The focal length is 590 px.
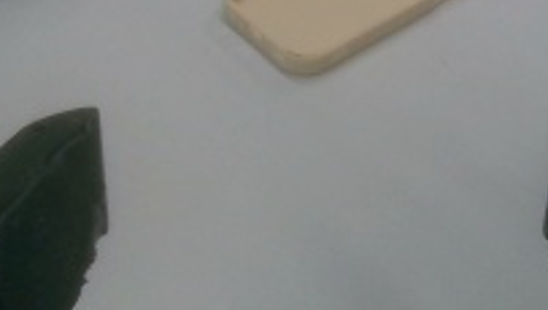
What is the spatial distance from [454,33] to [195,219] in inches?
6.32

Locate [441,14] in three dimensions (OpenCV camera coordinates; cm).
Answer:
(8.8, -7.4, 30.4)

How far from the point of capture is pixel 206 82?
0.288 m

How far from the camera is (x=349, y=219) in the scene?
23.3cm

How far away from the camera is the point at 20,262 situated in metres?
0.069

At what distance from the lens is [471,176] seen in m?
0.240

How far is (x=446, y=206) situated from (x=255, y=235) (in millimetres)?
76

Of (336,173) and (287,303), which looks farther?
(336,173)

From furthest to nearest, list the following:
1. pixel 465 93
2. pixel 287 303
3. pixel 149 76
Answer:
1. pixel 149 76
2. pixel 465 93
3. pixel 287 303

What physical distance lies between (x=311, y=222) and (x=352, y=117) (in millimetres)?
57

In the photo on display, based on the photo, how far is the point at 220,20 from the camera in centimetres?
31.7

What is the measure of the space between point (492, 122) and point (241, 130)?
4.35 inches

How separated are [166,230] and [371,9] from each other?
160 mm

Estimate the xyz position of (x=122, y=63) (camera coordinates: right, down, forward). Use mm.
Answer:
(-79, -48, 302)

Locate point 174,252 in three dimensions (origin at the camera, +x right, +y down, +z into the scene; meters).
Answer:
(-0.039, 0.037, 0.231)

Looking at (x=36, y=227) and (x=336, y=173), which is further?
(x=336, y=173)

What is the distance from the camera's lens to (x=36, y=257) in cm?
7.3

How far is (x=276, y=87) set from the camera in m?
0.281

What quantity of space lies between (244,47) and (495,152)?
133mm

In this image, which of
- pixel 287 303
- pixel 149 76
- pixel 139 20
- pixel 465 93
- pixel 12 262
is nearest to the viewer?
pixel 12 262

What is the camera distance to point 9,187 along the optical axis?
71 millimetres

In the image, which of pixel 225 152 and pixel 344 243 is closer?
pixel 344 243

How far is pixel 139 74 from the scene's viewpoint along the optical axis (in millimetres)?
296
